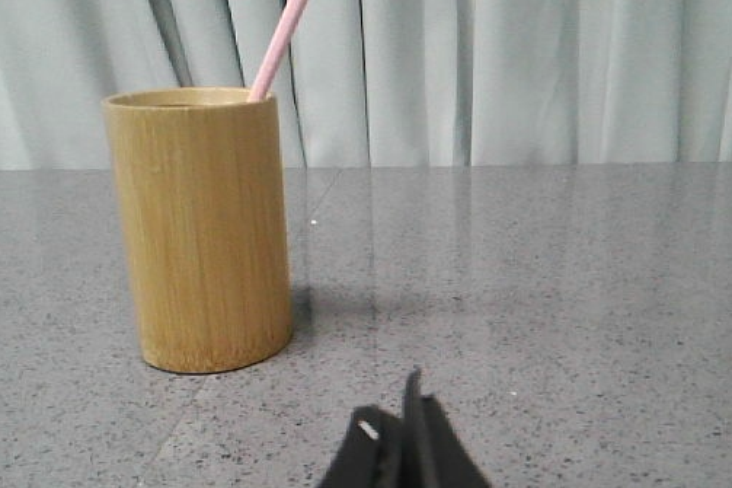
Operator: Would the gripper still be short of the chopstick after advancing 540 mm in the direction it points?
Robot: No.
Operator: What's the left-right separation from the fingertips to the cylinder? [millimeters]
Robot: Left 88 mm.
Operator: For a straight-on approach to the chopstick, what lateral and vertical repositioning does the gripper need first? [millimeters]
Robot: Left 45 mm and up 63 mm.
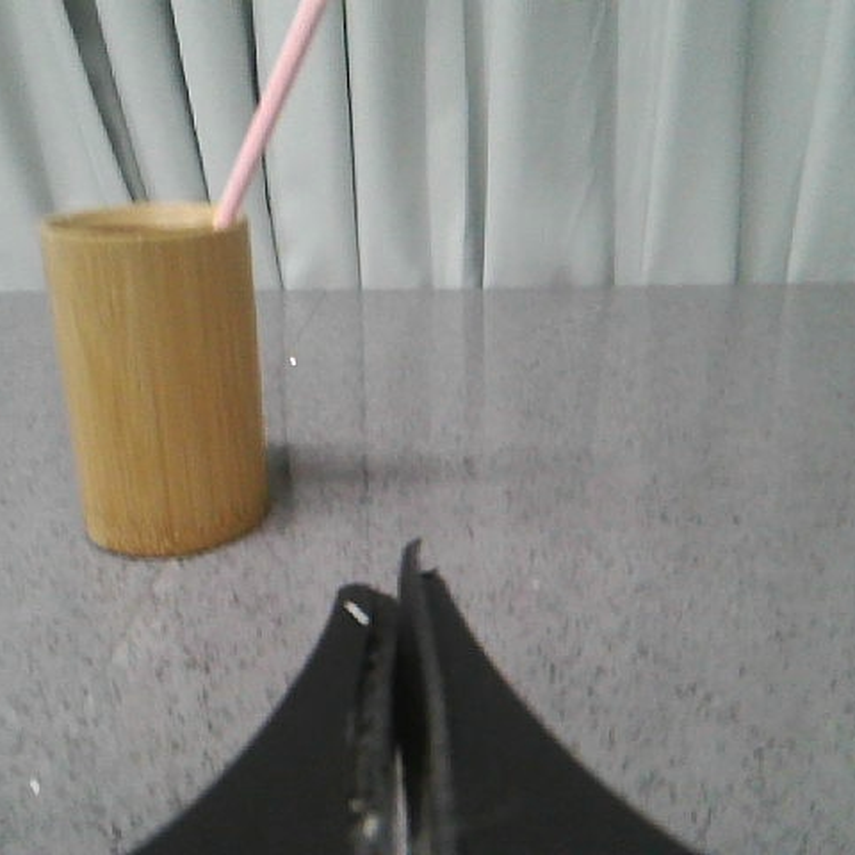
Operator: Would the gripper still be short of the chopstick after advancing 100 mm in the direction it points?
Robot: Yes.
Operator: What's the left-right separation from the fingertips to the chopstick? [millimeters]
Robot: Left 46 mm.
